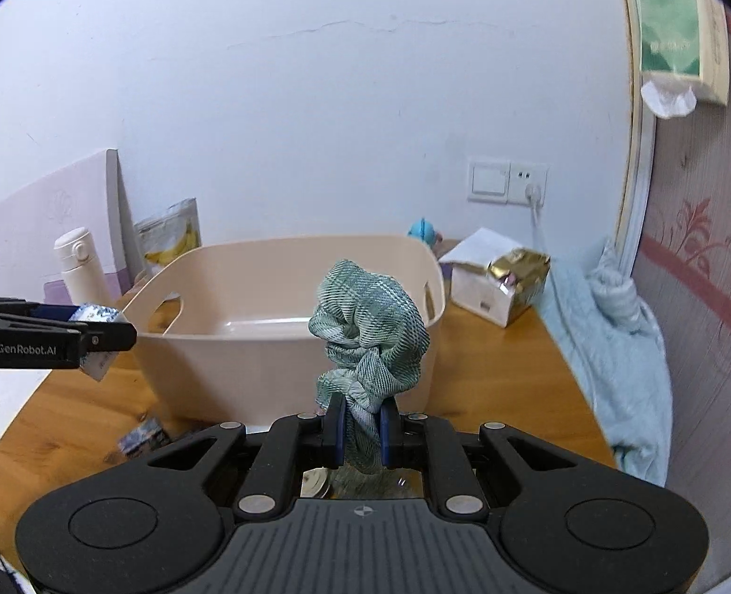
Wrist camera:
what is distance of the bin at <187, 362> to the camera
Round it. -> ~25 cm.
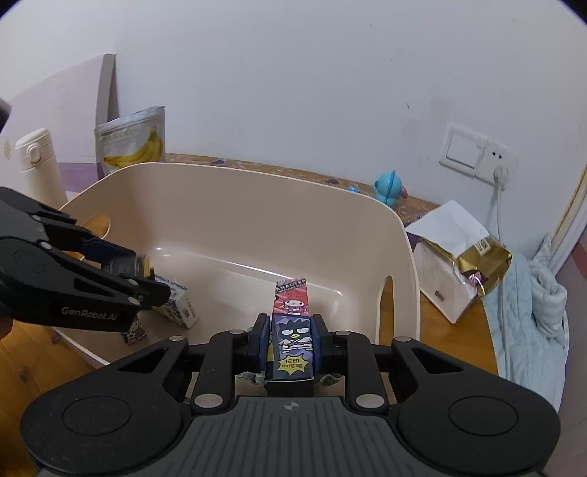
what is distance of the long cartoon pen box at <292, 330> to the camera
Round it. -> ~12 cm.
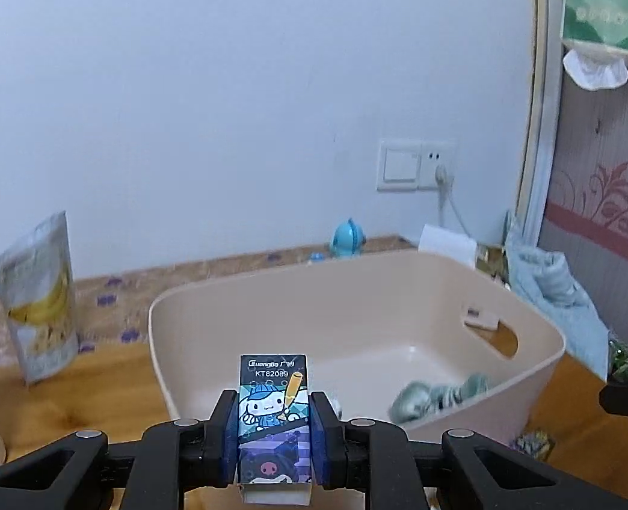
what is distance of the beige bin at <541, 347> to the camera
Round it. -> ~34 cm.
